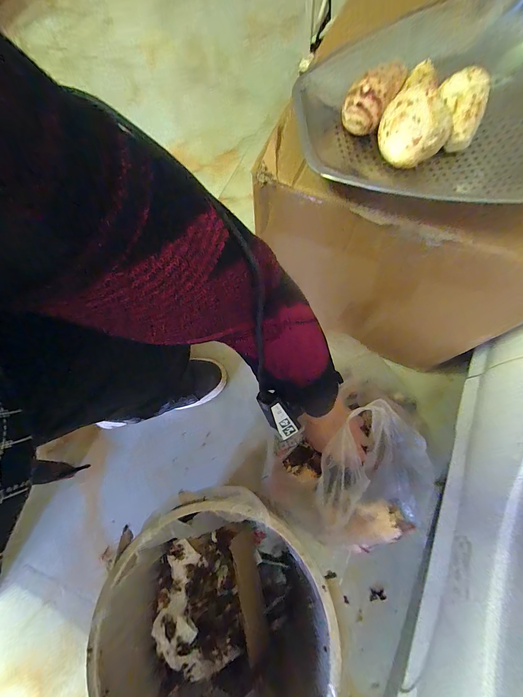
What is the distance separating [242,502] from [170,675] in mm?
221

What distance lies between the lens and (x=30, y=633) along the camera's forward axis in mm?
487

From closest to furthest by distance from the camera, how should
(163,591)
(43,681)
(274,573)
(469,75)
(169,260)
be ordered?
(169,260), (469,75), (163,591), (274,573), (43,681)

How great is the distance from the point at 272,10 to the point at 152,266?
1478 millimetres

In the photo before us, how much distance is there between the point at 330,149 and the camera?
0.34m

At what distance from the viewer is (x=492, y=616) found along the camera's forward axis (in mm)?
288

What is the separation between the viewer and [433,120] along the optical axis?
286mm

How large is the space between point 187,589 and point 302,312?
396 millimetres

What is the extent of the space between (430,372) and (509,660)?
46.8 centimetres

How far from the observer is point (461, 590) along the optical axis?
0.33 m

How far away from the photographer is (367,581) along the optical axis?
49.9cm

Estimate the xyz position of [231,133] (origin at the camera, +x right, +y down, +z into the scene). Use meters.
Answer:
(-0.100, -0.721, 0.974)

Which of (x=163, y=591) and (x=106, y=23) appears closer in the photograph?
(x=163, y=591)

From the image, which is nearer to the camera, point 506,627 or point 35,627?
point 506,627

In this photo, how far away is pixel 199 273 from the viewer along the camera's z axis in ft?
0.52

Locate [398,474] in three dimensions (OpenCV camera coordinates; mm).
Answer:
(206, 190, 423)

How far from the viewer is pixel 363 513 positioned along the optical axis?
420 mm

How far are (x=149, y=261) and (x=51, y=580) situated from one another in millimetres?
683

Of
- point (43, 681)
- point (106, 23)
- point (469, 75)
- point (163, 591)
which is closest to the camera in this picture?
point (469, 75)

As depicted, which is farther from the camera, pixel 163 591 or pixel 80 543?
pixel 80 543

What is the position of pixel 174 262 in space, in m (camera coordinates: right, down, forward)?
(-0.045, -0.044, 0.147)

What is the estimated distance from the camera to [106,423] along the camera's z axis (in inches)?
23.01

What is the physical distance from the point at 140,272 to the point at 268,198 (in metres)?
0.28
